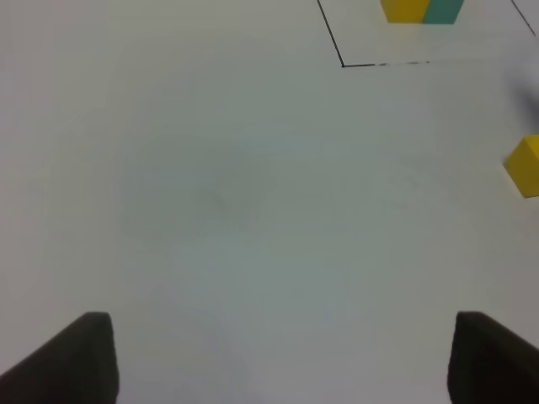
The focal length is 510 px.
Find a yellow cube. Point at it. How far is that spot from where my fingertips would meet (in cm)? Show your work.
Where the fingertips would meet: at (288, 329), depth ~ 12.4 cm
Yellow cube: at (526, 167), depth ~ 43.0 cm
Forward = object depth - fingertip depth = 43.0 - 12.4 = 30.6 cm
Right of the fingertips ~ 20.7 cm
Down from the fingertips ~ -6.2 cm
Distance = sqrt(forward**2 + right**2 + down**2) = sqrt(30.6**2 + 20.7**2 + (-6.2)**2) = 37.5 cm
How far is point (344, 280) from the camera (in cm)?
38.0
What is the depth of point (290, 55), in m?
0.510
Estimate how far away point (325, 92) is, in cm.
48.7
